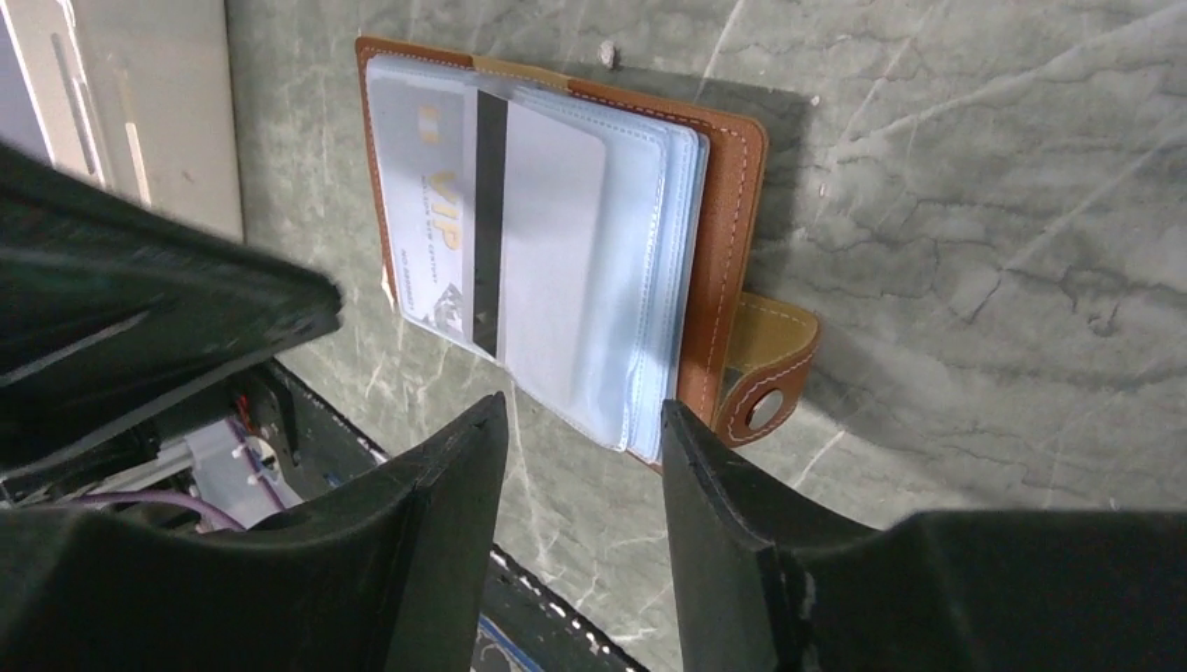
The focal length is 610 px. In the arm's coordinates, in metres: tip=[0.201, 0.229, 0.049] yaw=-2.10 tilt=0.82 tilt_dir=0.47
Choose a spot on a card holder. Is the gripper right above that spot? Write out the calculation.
Card holder: at (735, 336)
Where the gripper would land: (639, 374)
Error right in the picture ≈ 0.023 m
Error up in the picture ≈ 0.017 m
Picture right, in the arm's axes = (cos(yaw), sin(yaw)) = (cos(-2.10), sin(-2.10)) = (-0.505, -0.863)
Picture up, in the arm's axes = (-sin(yaw), cos(yaw)) = (0.863, -0.505)
Move = error right · picture right + error up · picture up = 0.023 · (-0.505, -0.863) + 0.017 · (0.863, -0.505) = (0.003, -0.028) m
New position = tip + move = (0.201, 0.229) + (0.003, -0.028) = (0.204, 0.201) m
Length of the move = √(0.003² + (-0.028)²) = 0.028 m
Lined up (within 0.02 m)? 0.028 ≥ 0.02, so no
